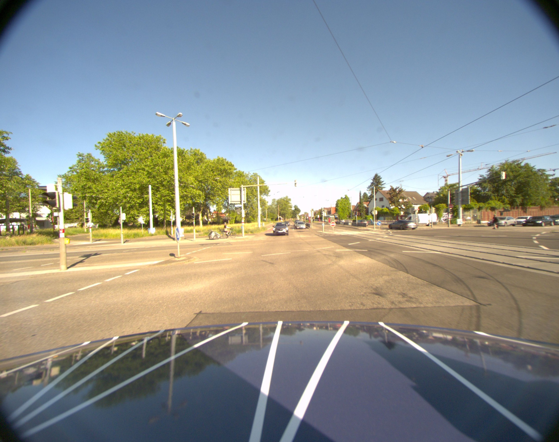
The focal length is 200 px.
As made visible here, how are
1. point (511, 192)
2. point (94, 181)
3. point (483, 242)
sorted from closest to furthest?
point (483, 242)
point (94, 181)
point (511, 192)

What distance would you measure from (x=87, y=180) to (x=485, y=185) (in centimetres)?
8350

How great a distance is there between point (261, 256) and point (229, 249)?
151 inches

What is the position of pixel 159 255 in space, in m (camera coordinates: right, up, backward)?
(-6.80, -1.81, -11.00)

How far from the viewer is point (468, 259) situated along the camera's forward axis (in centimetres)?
766

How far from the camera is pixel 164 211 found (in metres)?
37.9

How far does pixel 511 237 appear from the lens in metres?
15.1

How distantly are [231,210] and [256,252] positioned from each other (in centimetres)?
4702

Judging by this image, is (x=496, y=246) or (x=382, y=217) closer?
(x=496, y=246)

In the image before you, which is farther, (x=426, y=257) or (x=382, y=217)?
(x=382, y=217)

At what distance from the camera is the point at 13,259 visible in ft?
38.6

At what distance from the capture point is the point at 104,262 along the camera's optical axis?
30.2 feet

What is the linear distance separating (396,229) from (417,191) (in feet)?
195

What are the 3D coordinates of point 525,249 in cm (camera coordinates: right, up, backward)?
(1212, -130, -971)

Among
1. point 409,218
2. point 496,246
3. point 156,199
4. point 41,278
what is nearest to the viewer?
point 41,278

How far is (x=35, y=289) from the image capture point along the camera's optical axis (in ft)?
18.0

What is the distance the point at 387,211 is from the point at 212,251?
48446mm

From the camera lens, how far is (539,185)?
4442 cm

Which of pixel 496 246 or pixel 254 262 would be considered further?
pixel 496 246

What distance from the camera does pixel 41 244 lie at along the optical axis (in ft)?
69.5

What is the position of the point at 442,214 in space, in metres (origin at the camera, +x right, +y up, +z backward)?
(34.31, 1.78, -41.49)

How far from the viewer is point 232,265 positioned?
7765 mm

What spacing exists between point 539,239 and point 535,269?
476 inches
